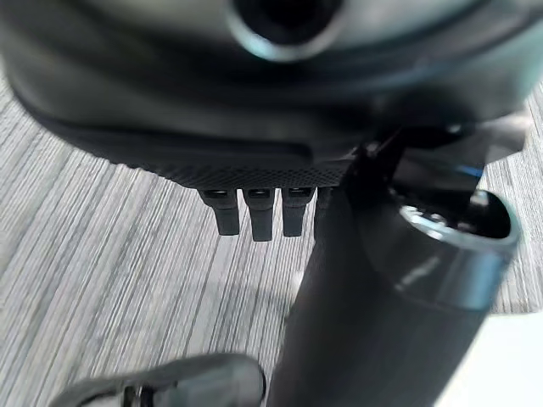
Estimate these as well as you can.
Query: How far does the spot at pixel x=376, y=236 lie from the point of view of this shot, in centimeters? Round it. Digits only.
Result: 6
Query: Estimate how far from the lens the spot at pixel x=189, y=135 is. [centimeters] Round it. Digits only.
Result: 6
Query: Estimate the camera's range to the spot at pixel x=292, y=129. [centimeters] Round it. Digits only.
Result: 6
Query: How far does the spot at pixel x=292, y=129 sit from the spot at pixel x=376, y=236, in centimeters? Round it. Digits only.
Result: 3
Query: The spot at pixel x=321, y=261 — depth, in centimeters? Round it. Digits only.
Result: 7
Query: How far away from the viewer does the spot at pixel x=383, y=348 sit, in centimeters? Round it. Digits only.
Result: 6
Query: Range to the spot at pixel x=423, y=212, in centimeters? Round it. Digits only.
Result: 6
